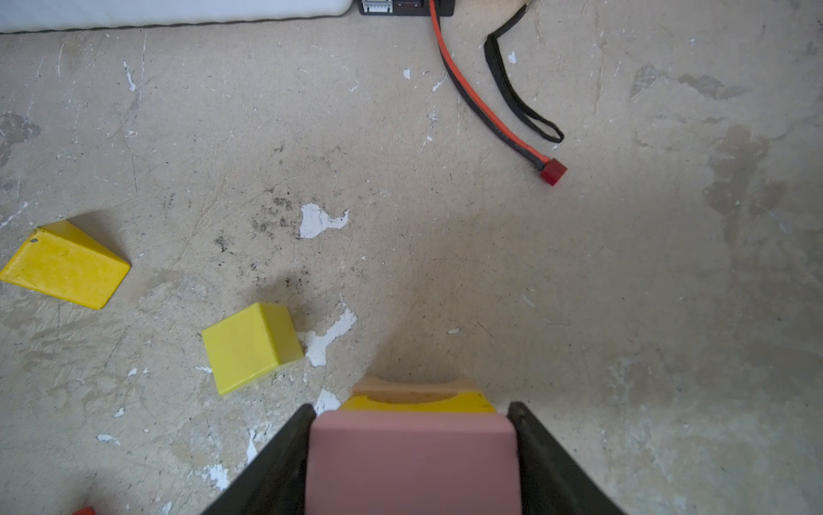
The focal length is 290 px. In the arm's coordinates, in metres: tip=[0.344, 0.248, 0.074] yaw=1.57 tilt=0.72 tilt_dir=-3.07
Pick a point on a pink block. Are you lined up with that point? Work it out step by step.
Pink block: at (390, 462)
Where the gripper would land, going straight down: (407, 420)
Error right in the picture ~ -0.004 m
Error up in the picture ~ -0.007 m
Picture right, in the arm's axes = (cos(yaw), sin(yaw)) = (cos(1.57), sin(1.57)) = (0.001, 1.000)
Picture up, in the arm's axes = (-sin(yaw), cos(yaw)) = (-1.000, 0.001)
Move = error right * picture right + error up * picture up = -0.004 * (0.001, 1.000) + (-0.007) * (-1.000, 0.001) = (0.007, -0.004) m
Target = tip + move = (0.344, 0.248) + (0.007, -0.004) = (0.351, 0.244) m
Distance to move = sqrt(0.007**2 + (-0.004)**2) = 0.008 m
Lined up (within 0.02 m)? 0.008 < 0.02, so yes
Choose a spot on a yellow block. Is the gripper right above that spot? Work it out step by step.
Yellow block: at (253, 342)
Where the gripper would land, going straight down: (407, 420)
Error right in the picture ~ -0.074 m
Error up in the picture ~ 0.022 m
Picture right, in the arm's axes = (cos(yaw), sin(yaw)) = (cos(1.57), sin(1.57)) = (0.001, 1.000)
Picture up, in the arm's axes = (-sin(yaw), cos(yaw)) = (-1.000, 0.001)
Move = error right * picture right + error up * picture up = -0.074 * (0.001, 1.000) + 0.022 * (-1.000, 0.001) = (-0.022, -0.074) m
Target = tip + move = (0.344, 0.248) + (-0.022, -0.074) = (0.322, 0.174) m
Distance to move = sqrt((-0.022)**2 + (-0.074)**2) = 0.077 m
Lined up (within 0.02 m)? 0.077 >= 0.02, so no
